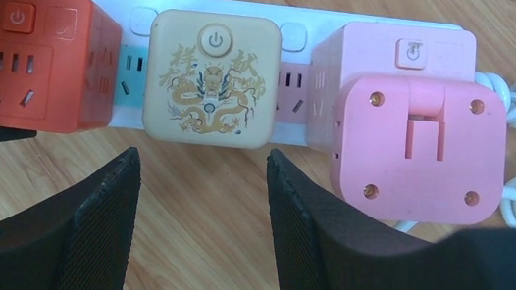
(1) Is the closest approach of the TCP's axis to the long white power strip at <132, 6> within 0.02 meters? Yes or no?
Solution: No.
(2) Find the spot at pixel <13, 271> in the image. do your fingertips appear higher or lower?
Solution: Higher.
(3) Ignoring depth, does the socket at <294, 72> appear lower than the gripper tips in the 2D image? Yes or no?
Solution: No.
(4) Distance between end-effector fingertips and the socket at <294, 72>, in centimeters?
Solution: 9.2 centimeters.
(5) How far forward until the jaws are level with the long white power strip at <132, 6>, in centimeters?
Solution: 10.9 centimeters.
